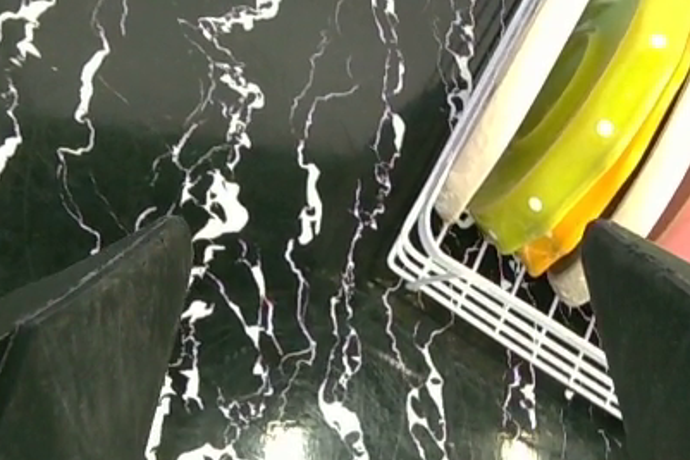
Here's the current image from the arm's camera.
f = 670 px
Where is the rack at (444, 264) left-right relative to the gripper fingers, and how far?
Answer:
right 0.023 meters
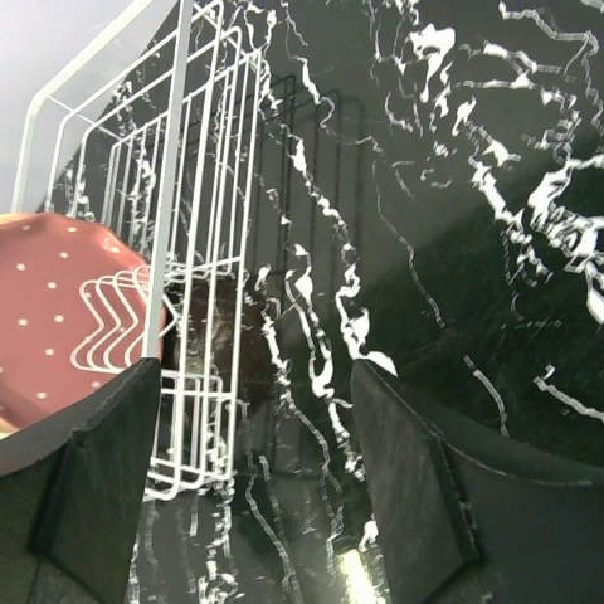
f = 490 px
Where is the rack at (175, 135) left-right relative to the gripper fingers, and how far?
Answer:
left 0.057 meters
